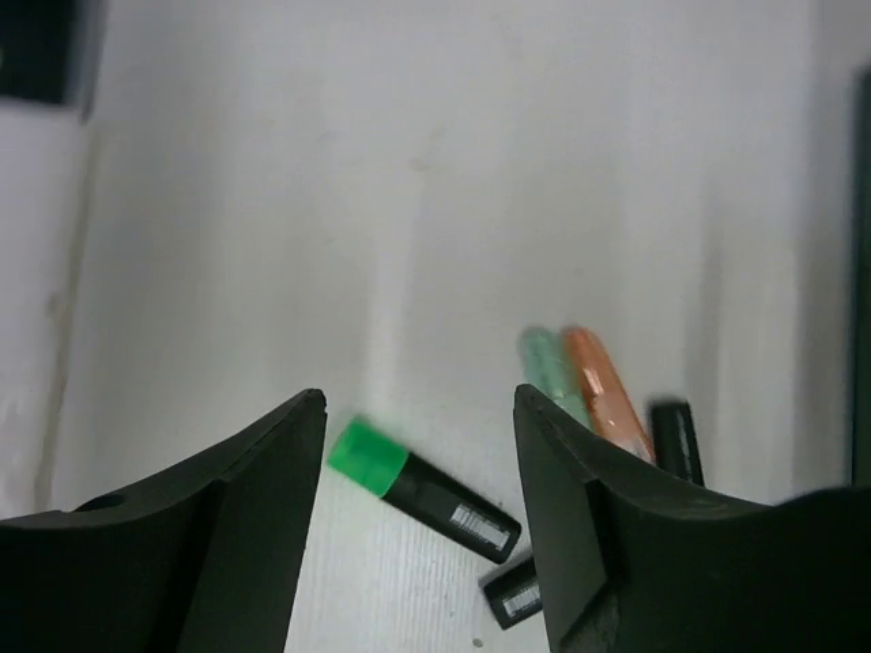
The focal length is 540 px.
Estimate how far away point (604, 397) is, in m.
0.29
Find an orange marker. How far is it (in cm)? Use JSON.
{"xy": [615, 421], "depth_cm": 28.6}
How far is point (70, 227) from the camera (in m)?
0.25
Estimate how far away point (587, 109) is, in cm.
31.5
